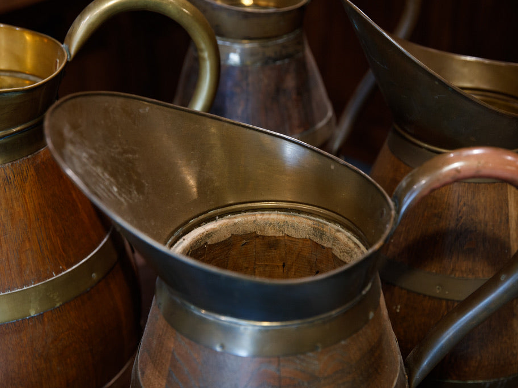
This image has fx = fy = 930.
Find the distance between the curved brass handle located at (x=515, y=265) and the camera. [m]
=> 0.546 m
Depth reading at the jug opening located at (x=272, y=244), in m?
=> 0.599 m
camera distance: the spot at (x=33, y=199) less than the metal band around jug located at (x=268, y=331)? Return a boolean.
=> false
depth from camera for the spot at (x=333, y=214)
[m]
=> 0.572 m
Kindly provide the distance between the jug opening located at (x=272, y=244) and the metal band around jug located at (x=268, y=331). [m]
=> 0.117 m
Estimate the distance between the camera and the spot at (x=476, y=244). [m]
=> 0.645 m
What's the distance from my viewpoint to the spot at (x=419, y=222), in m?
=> 0.653 m
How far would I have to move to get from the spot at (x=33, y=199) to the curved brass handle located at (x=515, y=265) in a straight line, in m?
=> 0.312 m
